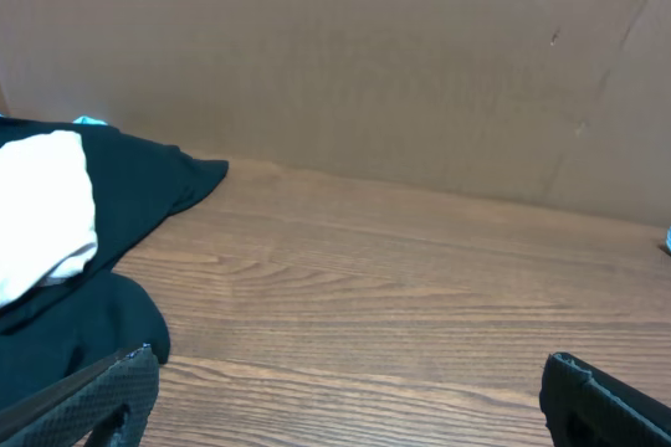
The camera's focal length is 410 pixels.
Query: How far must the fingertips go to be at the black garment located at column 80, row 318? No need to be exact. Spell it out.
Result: Two hundred seventy-one millimetres
